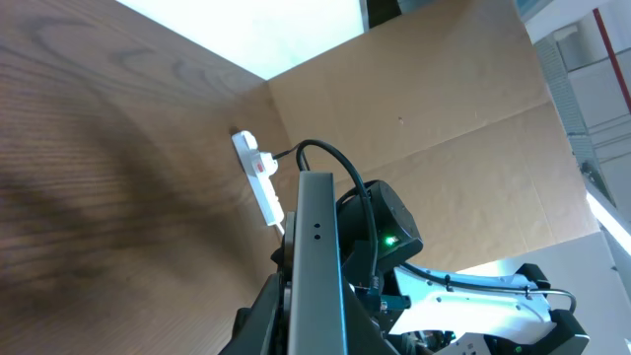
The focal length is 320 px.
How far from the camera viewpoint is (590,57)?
259.9 cm

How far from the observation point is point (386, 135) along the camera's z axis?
102.2 cm

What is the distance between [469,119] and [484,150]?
10.3cm

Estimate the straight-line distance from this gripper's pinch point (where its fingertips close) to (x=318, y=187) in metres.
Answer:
0.04

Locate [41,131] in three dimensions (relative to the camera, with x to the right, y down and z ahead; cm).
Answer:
(-25.5, -4.3, 29.2)

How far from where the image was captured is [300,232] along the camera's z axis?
0.09m

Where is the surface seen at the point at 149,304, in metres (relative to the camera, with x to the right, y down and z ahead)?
(-0.178, 0.133, 0.335)

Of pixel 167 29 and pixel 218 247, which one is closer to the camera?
pixel 218 247

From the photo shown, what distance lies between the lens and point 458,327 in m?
0.33

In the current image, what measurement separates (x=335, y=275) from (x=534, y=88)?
1.08 metres

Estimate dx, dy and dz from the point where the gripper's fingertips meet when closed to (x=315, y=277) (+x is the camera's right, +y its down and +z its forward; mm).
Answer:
(0, -9, -15)

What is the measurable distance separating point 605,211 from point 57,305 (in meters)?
3.23

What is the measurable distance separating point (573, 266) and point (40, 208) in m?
3.60

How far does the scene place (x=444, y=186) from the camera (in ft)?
3.27

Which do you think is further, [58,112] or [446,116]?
[446,116]

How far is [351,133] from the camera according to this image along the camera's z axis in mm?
1045

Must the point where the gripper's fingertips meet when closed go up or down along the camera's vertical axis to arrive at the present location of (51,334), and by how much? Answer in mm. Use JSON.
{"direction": "down", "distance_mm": 86}

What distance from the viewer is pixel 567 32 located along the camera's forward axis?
2.63 metres

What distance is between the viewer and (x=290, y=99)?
42.43 inches

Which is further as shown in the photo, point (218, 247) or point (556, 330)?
point (218, 247)

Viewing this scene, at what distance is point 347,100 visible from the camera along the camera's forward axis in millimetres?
1038

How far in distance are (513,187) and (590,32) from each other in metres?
2.58

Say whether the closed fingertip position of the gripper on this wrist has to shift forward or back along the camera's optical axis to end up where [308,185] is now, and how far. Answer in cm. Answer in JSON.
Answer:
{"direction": "forward", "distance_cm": 1.8}

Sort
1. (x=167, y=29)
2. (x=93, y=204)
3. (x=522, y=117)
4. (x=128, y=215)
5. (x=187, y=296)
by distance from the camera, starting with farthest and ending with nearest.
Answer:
(x=522, y=117)
(x=167, y=29)
(x=187, y=296)
(x=128, y=215)
(x=93, y=204)

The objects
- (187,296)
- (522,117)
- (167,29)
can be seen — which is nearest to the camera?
(187,296)

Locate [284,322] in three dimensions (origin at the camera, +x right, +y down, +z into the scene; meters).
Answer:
(-0.008, 0.032, 0.071)

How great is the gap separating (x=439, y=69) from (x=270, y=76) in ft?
1.78
